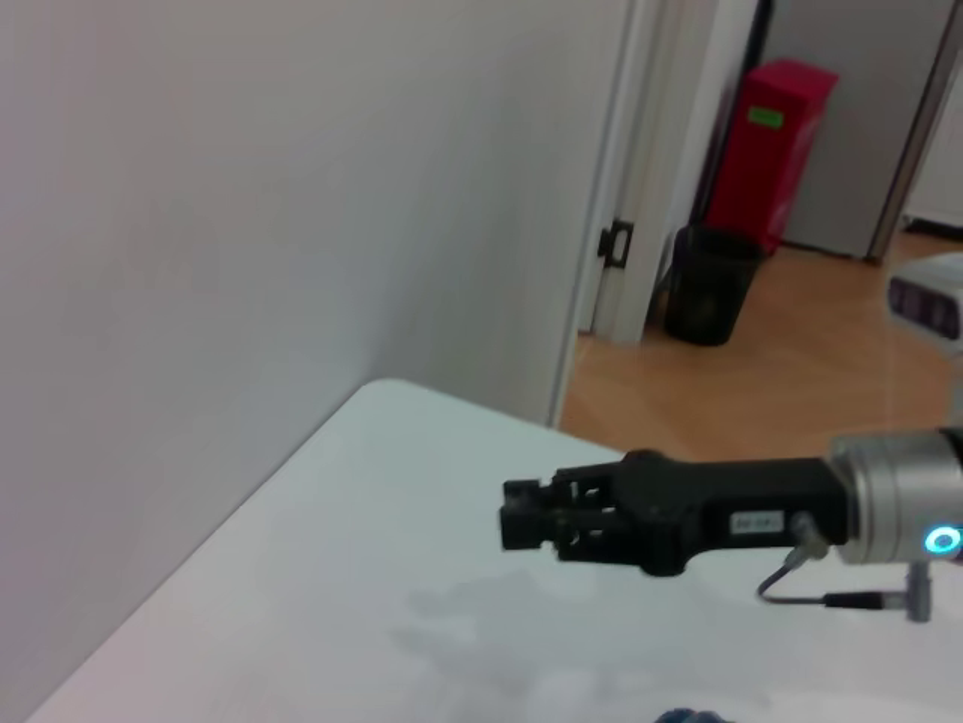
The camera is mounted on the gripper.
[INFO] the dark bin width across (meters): 0.18
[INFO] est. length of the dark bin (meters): 0.29
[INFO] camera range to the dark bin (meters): 2.19
